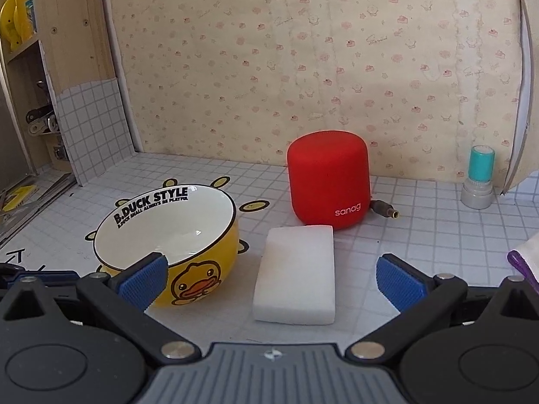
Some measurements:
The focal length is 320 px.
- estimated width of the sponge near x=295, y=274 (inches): 2.3
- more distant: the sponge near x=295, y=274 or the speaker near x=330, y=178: speaker
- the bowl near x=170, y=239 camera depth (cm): 27.5
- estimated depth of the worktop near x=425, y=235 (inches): 11.0
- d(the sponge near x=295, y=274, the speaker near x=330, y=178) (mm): 89
